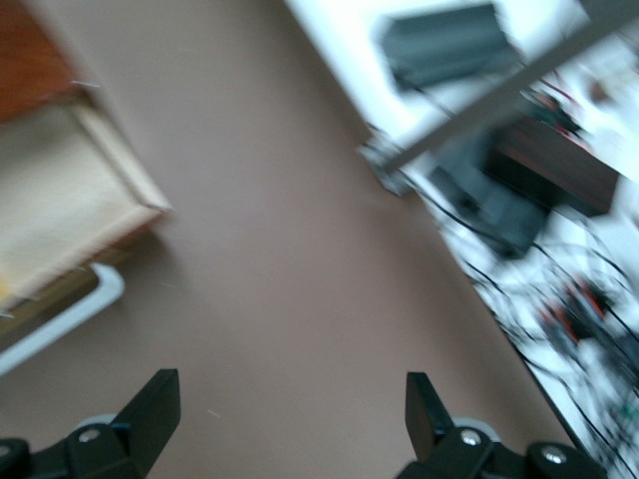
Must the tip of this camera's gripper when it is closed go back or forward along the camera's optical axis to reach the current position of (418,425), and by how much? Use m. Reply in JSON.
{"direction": "back", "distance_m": 0.036}

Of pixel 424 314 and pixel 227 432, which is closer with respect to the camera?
pixel 227 432

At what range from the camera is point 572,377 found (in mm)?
607

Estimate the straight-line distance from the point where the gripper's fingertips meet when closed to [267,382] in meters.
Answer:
0.419

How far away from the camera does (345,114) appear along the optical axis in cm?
63.8

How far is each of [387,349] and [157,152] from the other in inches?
17.92

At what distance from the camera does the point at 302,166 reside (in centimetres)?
60.5

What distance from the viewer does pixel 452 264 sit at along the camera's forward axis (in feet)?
2.167

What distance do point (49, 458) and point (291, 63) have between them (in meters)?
0.624

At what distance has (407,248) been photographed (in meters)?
0.640

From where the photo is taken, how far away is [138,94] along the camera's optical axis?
54.9 cm

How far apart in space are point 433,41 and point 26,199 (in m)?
0.589

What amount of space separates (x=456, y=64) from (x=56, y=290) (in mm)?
636

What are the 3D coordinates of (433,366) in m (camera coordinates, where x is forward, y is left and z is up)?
(0.628, -0.182, -0.205)

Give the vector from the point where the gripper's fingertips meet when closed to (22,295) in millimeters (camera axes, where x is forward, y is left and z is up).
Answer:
(223, 292, 4)

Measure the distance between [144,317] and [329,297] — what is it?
26.3 cm

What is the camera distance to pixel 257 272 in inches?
22.34

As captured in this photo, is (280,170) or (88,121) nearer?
(88,121)

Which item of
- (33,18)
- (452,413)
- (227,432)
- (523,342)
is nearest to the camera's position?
(33,18)

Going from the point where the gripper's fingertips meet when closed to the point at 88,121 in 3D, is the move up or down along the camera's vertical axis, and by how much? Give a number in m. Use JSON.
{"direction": "up", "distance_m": 0.187}

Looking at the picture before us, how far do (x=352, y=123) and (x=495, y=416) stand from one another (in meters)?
0.550

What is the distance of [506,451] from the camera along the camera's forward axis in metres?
0.105

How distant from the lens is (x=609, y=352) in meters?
0.630

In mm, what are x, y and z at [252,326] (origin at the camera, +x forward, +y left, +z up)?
(556, 101, -123)

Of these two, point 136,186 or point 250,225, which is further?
point 250,225

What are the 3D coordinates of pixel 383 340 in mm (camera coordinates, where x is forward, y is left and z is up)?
(610, -98, -158)

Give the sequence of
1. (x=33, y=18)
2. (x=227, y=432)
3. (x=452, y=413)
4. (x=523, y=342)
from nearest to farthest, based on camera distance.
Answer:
(x=33, y=18), (x=227, y=432), (x=523, y=342), (x=452, y=413)
